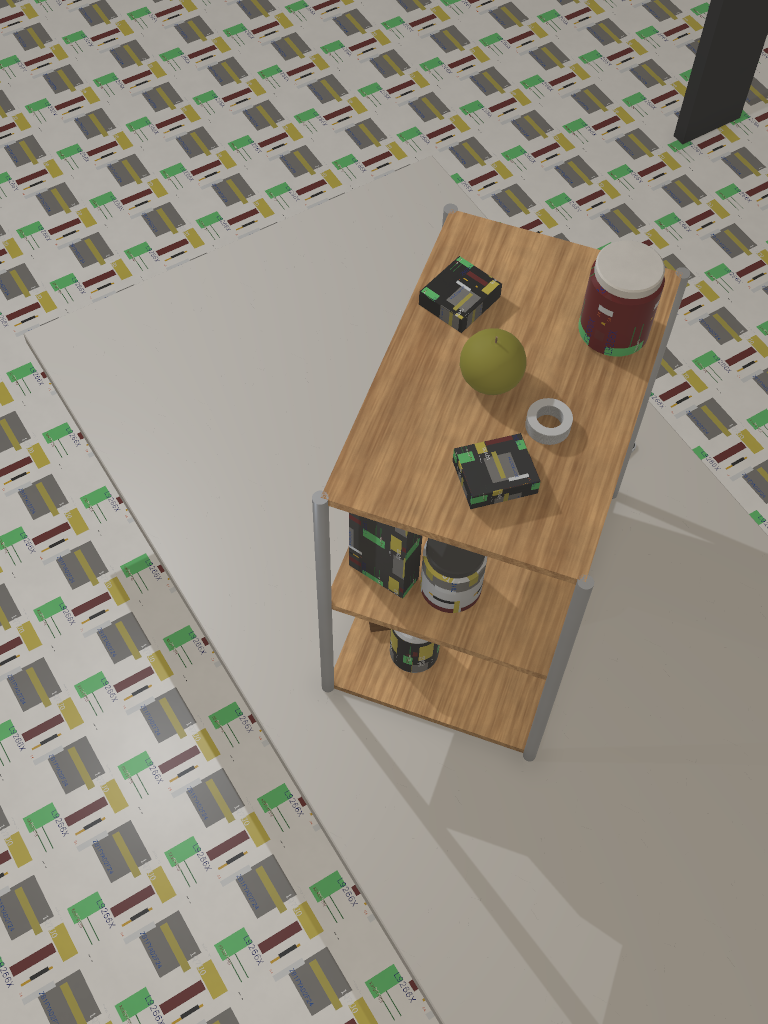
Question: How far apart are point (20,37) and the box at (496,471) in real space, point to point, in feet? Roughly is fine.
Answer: That's roughly 9 feet.

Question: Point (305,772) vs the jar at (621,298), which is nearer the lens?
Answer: Pretty sure it's the jar at (621,298).

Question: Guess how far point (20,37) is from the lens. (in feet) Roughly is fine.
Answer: Somewhere near 12 feet.

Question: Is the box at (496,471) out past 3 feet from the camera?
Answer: yes

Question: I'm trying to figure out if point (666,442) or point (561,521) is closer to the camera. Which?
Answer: I'd say point (561,521).

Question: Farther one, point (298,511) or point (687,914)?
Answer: Looks like point (298,511).

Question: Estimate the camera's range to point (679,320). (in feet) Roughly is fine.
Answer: That's 11 feet.

